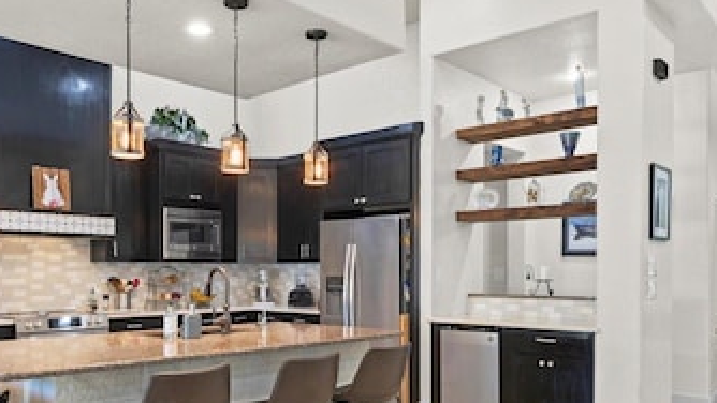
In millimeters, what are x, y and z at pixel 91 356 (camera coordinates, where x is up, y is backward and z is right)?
(-649, -2673, -1117)

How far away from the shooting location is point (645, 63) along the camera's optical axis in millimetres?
4540

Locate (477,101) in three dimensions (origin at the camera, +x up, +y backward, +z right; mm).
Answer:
(807, -5751, 972)

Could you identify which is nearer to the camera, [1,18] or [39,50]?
[1,18]

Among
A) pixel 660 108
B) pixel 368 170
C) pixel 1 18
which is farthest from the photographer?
pixel 368 170

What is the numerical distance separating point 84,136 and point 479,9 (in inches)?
131

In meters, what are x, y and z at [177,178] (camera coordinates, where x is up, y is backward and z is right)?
(0.20, -6.19, -1.70)

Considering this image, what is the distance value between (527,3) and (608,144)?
1.23m

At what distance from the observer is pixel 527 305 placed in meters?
5.21

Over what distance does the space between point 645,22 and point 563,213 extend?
1.33m

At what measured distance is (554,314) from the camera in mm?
4992

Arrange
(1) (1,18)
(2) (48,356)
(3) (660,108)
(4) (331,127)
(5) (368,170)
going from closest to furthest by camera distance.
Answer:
1. (2) (48,356)
2. (1) (1,18)
3. (3) (660,108)
4. (5) (368,170)
5. (4) (331,127)

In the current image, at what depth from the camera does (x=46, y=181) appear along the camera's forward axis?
5210 millimetres

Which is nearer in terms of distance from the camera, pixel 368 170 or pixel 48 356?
pixel 48 356

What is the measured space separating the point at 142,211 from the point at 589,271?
428 cm

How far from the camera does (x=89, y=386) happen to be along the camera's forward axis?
2736 millimetres

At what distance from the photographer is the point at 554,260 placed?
269 inches

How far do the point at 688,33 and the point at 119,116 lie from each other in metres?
4.10

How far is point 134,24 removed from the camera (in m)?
4.03

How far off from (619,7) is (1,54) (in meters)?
4.42

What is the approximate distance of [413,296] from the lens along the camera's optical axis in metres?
5.49

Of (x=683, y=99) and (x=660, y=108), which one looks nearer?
(x=660, y=108)

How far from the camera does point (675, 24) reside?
502 cm
